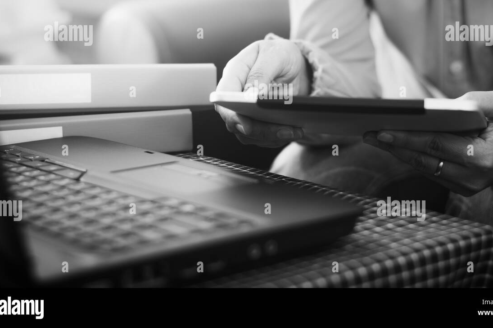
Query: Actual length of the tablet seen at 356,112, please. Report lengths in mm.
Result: 233 millimeters.
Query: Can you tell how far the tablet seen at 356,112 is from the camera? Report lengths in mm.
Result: 684 millimeters.
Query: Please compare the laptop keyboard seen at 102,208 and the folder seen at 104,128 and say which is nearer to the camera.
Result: The laptop keyboard.
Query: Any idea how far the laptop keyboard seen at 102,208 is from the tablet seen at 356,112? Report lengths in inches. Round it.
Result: 9 inches.
